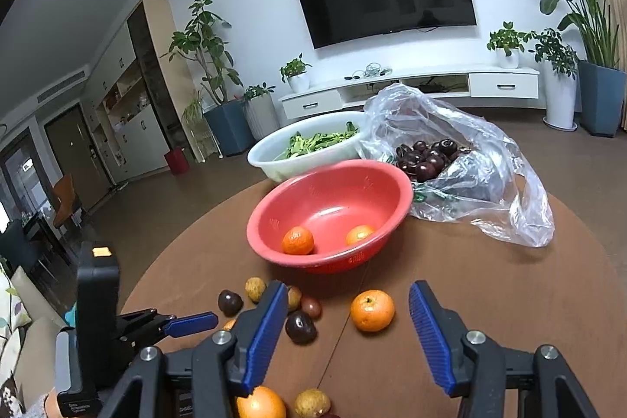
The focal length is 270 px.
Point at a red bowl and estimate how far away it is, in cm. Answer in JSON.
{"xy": [328, 200], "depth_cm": 38.0}
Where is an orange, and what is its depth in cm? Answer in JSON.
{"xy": [371, 312], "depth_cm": 20.6}
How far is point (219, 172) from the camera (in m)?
2.283
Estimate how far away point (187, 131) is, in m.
2.520
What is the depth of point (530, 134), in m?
1.442
